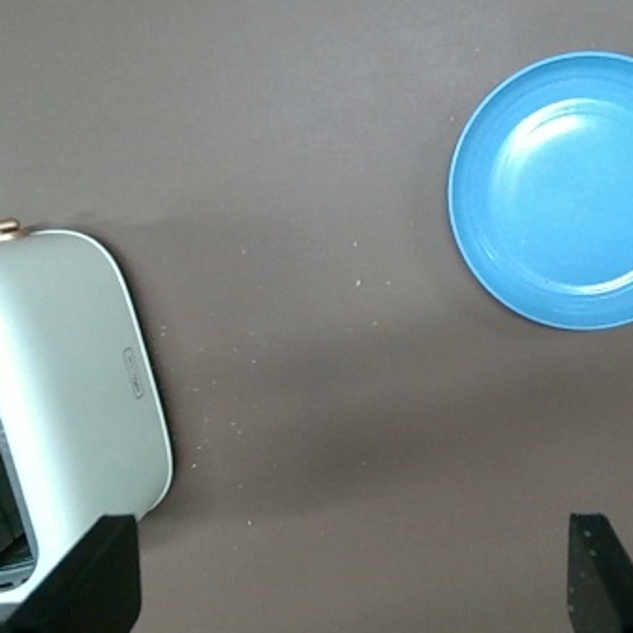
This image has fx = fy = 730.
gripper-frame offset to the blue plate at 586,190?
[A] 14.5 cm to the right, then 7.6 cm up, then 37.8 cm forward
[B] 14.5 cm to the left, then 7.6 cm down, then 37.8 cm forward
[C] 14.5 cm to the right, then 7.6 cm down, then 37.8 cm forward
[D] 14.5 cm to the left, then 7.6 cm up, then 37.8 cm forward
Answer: A
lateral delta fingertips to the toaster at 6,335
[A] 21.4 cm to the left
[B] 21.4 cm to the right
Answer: A
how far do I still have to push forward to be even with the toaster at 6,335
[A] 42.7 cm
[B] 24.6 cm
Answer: B
